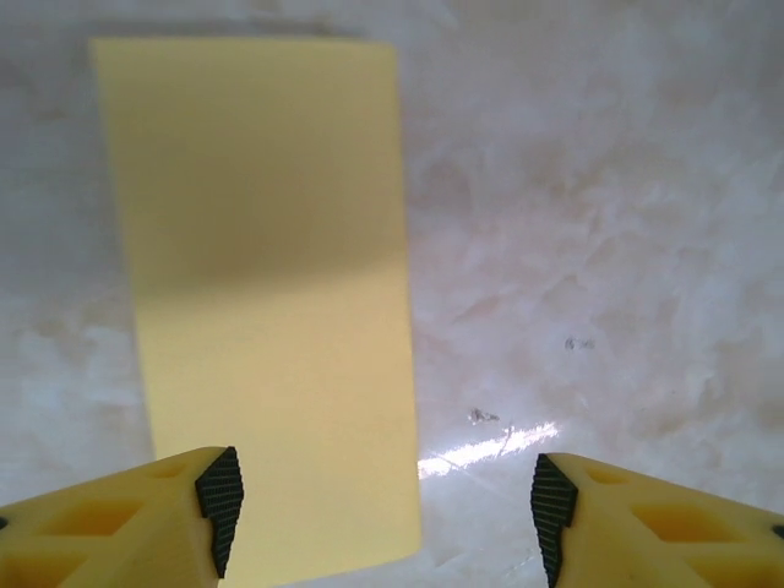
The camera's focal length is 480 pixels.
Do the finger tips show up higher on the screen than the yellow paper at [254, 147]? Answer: No
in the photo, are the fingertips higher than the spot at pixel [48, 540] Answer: Yes
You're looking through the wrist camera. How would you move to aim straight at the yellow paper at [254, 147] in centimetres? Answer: Left: 4.8 cm, up: 4.5 cm
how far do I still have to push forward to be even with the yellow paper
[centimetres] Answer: 10.7 cm
